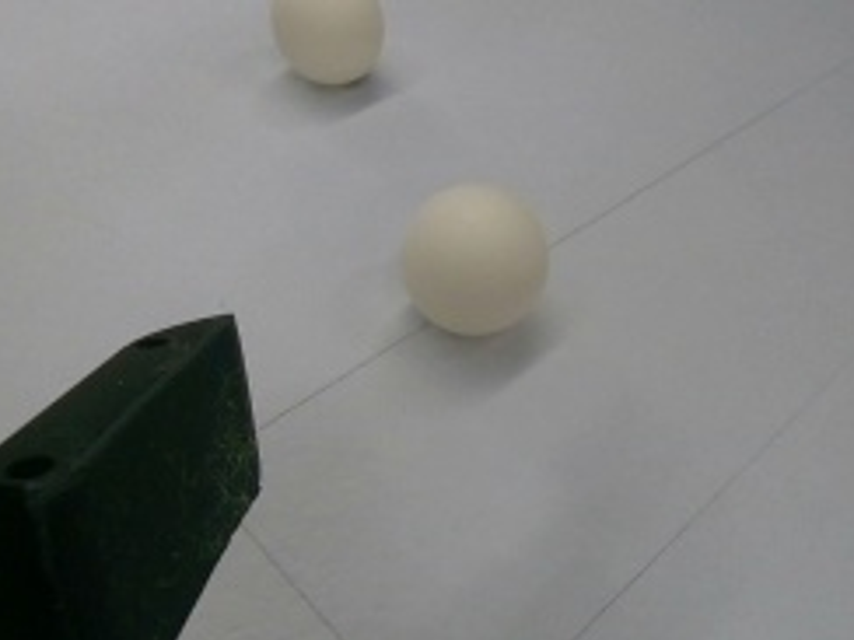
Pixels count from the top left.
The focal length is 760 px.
**Question:** Tell me how wide the white ball located at <477, 239> is.
**Answer:** 3.7 cm

